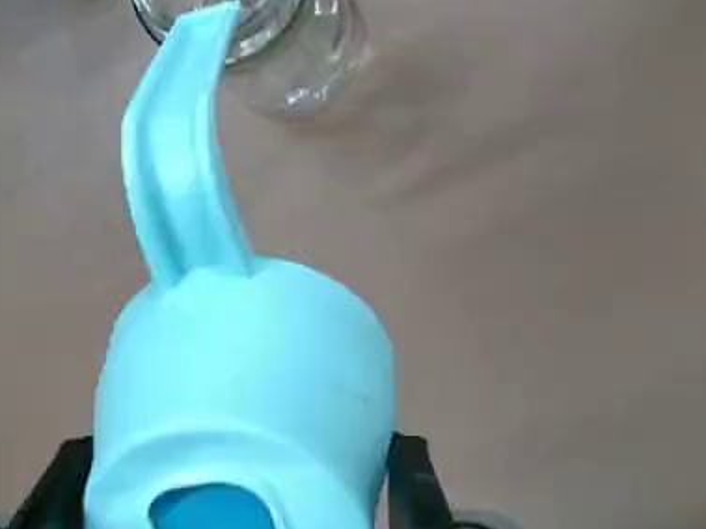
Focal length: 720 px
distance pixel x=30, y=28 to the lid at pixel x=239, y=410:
37.4 centimeters
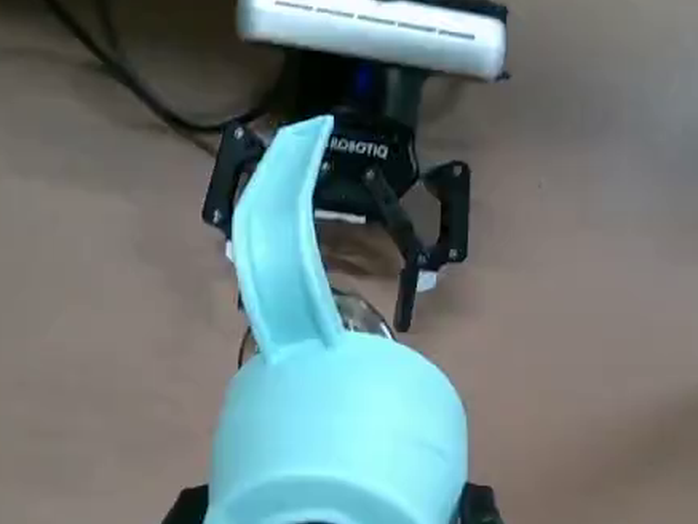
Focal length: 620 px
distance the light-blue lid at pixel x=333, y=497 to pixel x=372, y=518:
0.9 centimeters
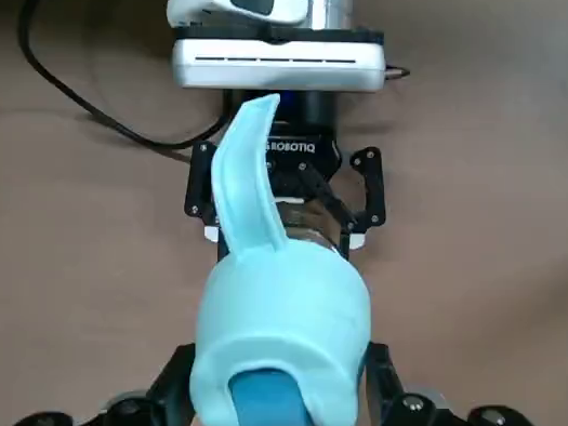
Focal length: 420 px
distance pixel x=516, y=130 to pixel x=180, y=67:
30.8 centimeters
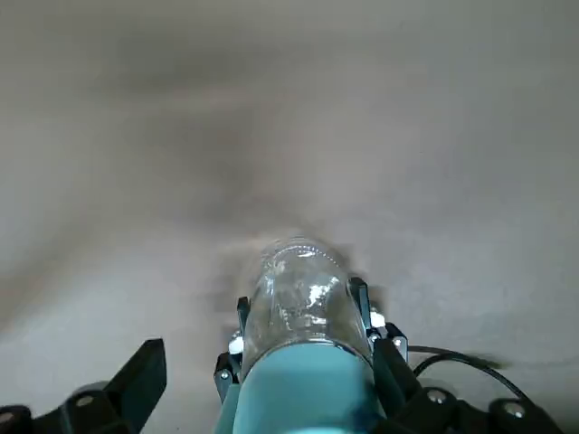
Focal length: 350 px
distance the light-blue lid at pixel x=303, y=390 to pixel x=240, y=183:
18.9 centimeters
